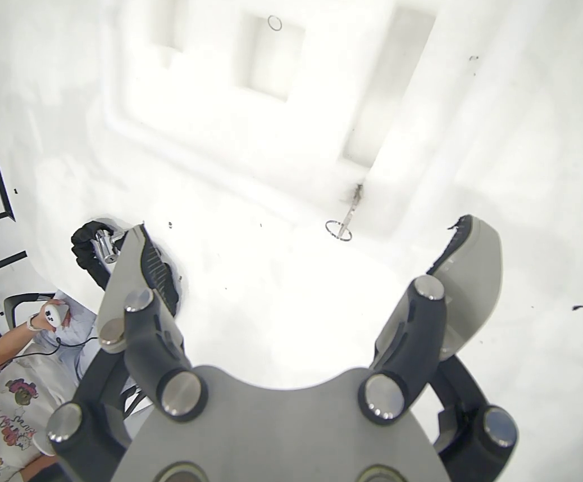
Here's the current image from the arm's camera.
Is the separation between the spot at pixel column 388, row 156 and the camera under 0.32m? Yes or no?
yes
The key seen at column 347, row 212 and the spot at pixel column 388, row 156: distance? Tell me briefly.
About 0.049m apart.
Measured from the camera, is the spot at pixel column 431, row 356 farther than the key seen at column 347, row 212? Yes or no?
no
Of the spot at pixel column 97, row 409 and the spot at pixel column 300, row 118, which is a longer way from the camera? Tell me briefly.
It's the spot at pixel column 300, row 118.
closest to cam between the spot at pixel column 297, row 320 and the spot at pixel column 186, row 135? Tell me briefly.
It's the spot at pixel column 186, row 135.
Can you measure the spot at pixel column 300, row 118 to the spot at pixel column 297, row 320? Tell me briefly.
It's about 0.223m.
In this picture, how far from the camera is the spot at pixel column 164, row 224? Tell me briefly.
It's roughly 0.340m from the lens.
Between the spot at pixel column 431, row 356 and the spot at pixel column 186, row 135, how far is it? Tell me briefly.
About 0.228m.
